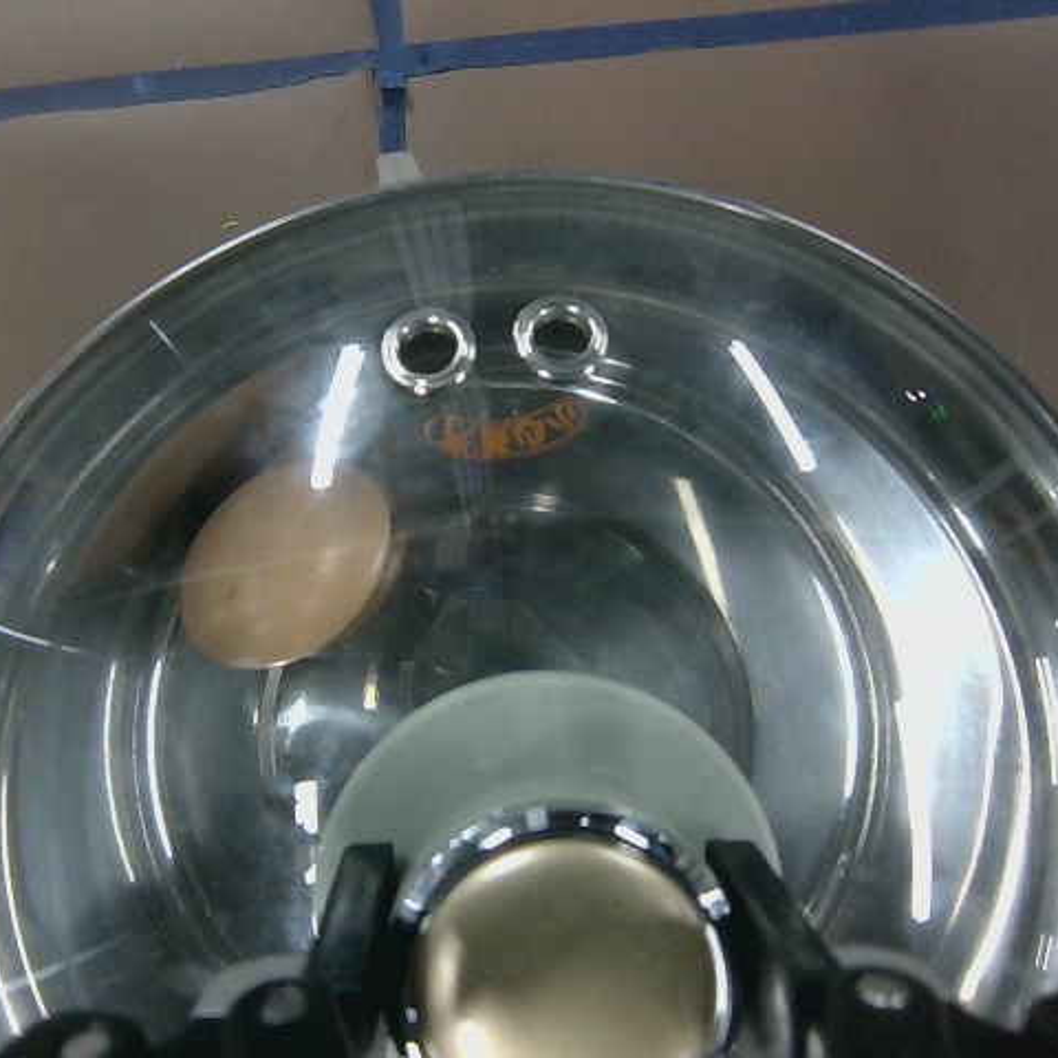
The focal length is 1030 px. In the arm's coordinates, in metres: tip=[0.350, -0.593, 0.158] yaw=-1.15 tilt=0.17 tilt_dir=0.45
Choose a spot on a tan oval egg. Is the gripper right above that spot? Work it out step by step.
Tan oval egg: pixel (287, 560)
Where the gripper would land: (547, 898)
Offset right in the picture ~ -0.053 m
Offset up in the picture ~ 0.055 m
Picture right, in the arm's axes = (cos(yaw), sin(yaw)) = (cos(-1.15), sin(-1.15)) = (0.408, -0.913)
Picture up, in the arm's axes = (-sin(yaw), cos(yaw)) = (0.913, 0.408)
Move = offset right * picture right + offset up * picture up = -0.053 * (0.408, -0.913) + 0.055 * (0.913, 0.408) = (0.029, 0.071) m
Target = tip + move = (0.350, -0.593) + (0.029, 0.071) = (0.379, -0.522) m
Length of the move = sqrt(0.029**2 + 0.071**2) = 0.077 m
Lined up (within 0.02 m)? 0.077 >= 0.02, so no
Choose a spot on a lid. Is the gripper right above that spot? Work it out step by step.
Lid: pixel (435, 439)
Where the gripper would land: (547, 898)
Offset right in the picture ~ -0.019 m
Offset up in the picture ~ 0.081 m
Picture right, in the arm's axes = (cos(yaw), sin(yaw)) = (cos(-1.15), sin(-1.15)) = (0.408, -0.913)
Picture up, in the arm's axes = (-sin(yaw), cos(yaw)) = (0.913, 0.408)
Move = offset right * picture right + offset up * picture up = -0.019 * (0.408, -0.913) + 0.081 * (0.913, 0.408) = (0.066, 0.050) m
Target = tip + move = (0.350, -0.593) + (0.066, 0.050) = (0.416, -0.543) m
Length of the move = sqrt(0.066**2 + 0.050**2) = 0.083 m
Lined up (within 0.02 m)? 0.083 >= 0.02, so no
